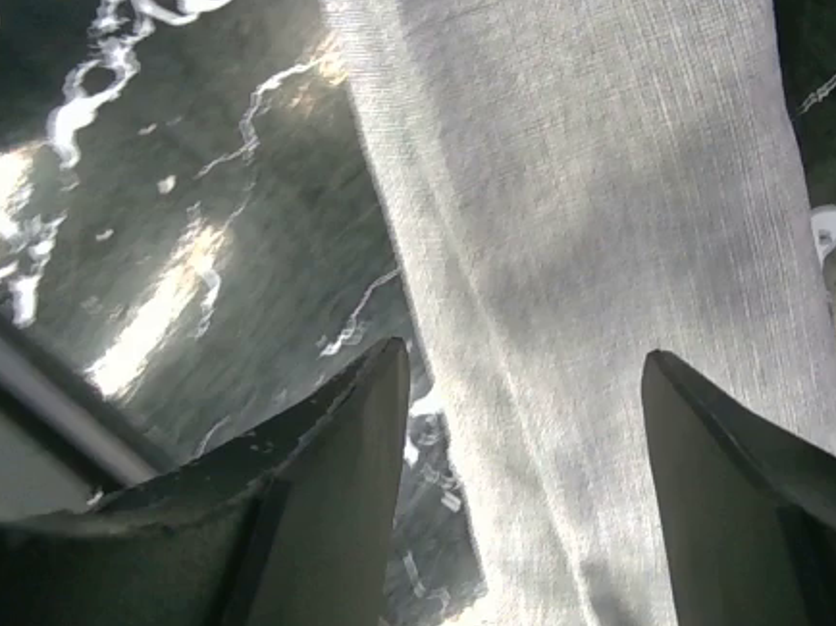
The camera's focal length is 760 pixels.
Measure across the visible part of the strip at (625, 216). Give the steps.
True span ≈ 9.3 cm
Edge pixels: (400, 266), (803, 178)
Apparent span = √((803 − 400)² + (266 − 178)²) = 412 px
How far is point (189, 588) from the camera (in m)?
0.058
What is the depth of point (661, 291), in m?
0.161
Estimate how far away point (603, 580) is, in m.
0.193
